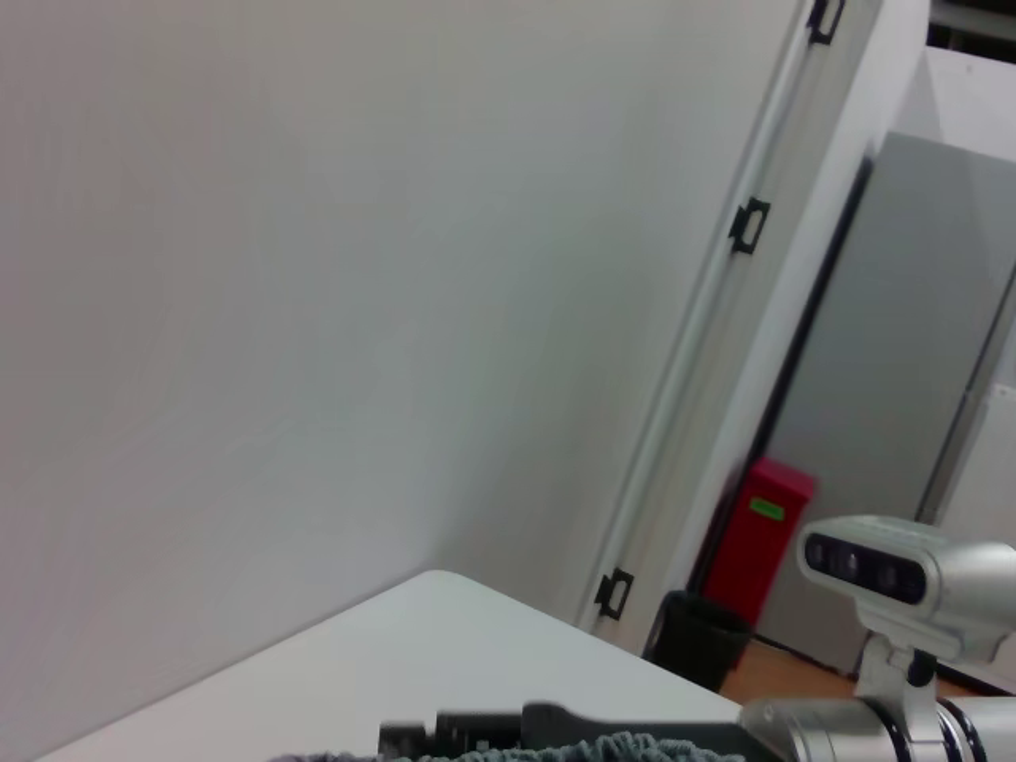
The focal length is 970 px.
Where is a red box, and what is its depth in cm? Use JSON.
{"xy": [773, 496], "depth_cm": 268.1}
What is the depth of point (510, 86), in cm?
62.1
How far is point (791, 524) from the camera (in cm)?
267.2
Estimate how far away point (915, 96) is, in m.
2.790
